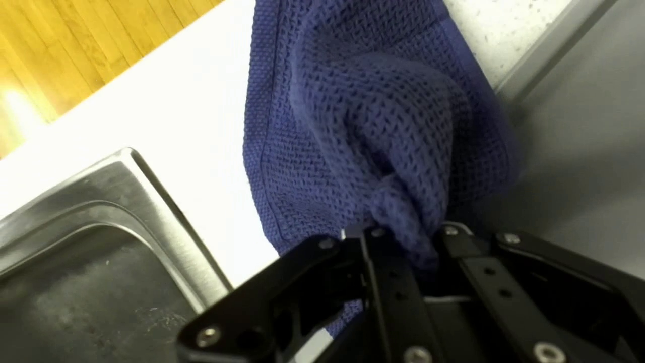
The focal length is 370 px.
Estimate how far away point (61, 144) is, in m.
0.288
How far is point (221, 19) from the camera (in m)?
0.234
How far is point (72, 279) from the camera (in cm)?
50.3
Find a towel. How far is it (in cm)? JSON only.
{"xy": [373, 121], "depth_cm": 13.9}
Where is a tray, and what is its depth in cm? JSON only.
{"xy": [589, 116], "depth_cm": 21.0}
